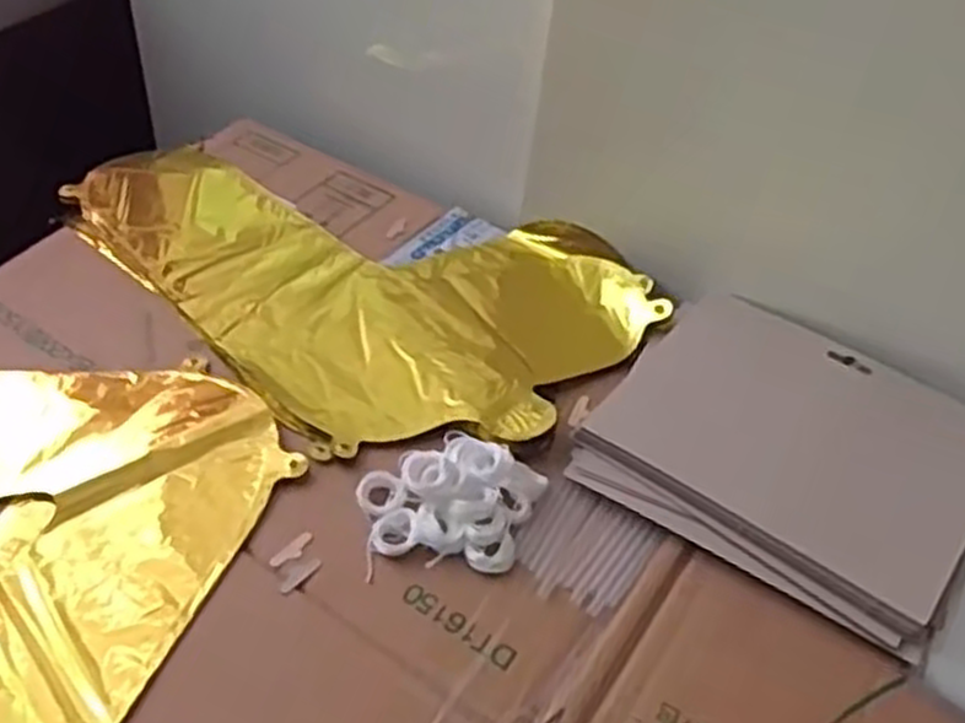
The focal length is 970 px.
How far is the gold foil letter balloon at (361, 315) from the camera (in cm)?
67.9
